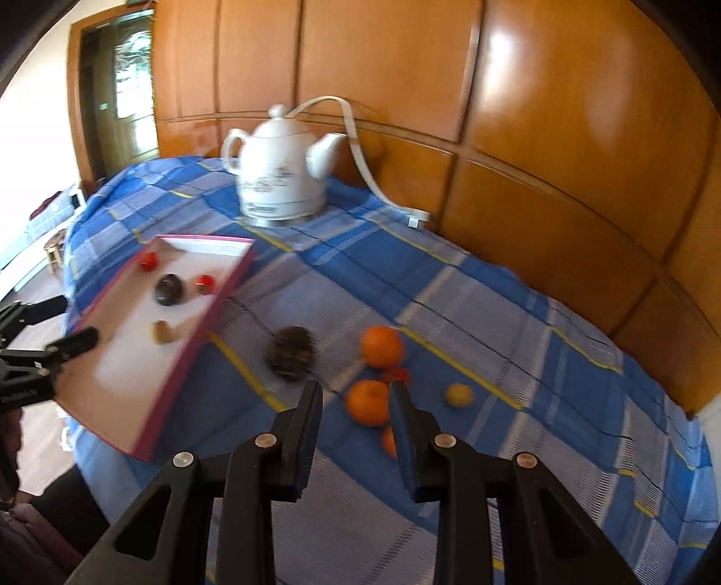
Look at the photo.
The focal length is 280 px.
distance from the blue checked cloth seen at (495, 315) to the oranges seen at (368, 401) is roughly 22 cm
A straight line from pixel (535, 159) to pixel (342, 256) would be 32 cm long.
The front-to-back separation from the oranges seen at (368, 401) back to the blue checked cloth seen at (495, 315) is 12 cm.
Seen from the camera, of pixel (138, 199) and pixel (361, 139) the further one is pixel (138, 199).
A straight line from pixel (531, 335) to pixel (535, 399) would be 10 cm long.
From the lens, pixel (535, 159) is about 29 cm away.
